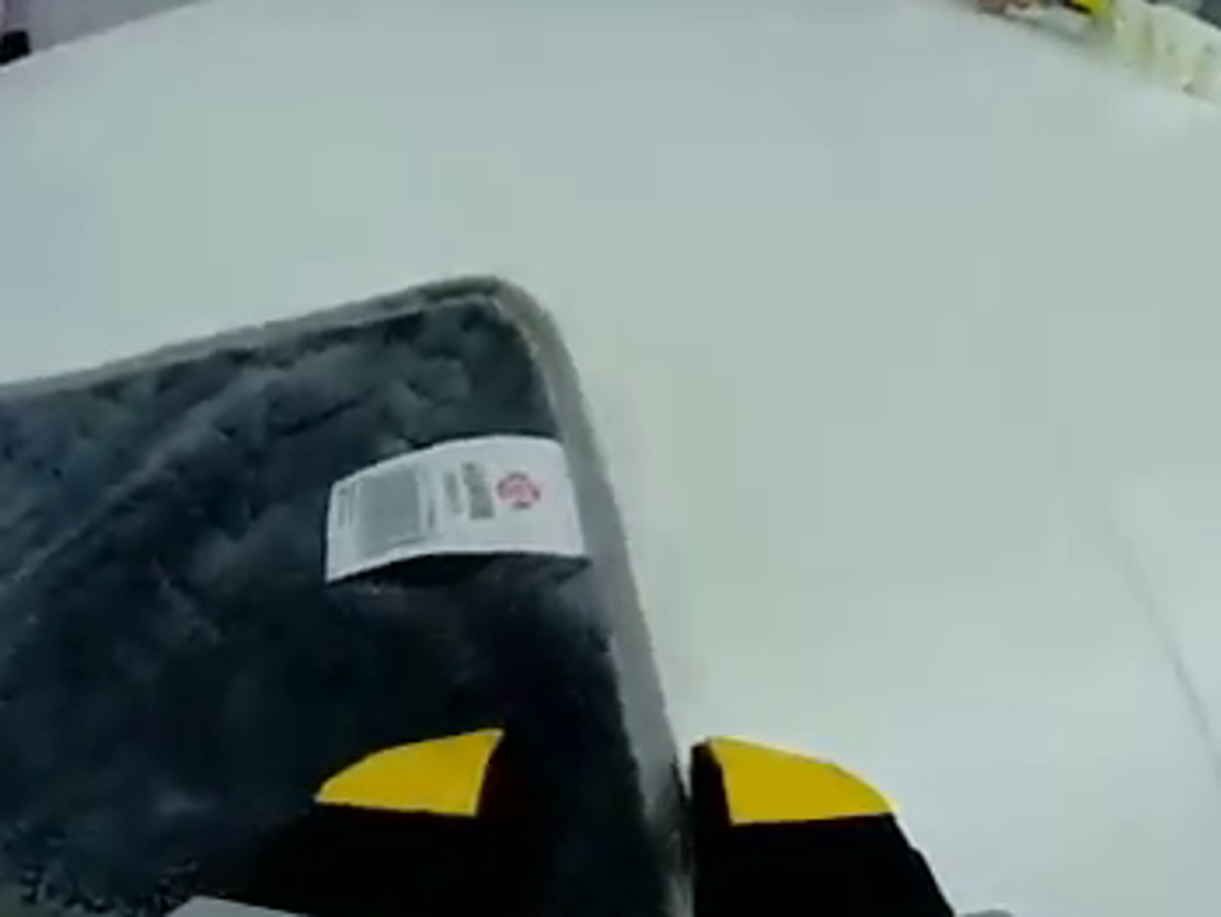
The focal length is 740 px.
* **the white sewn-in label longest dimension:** 0.05 m
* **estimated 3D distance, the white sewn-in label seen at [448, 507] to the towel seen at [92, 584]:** 0.08 m
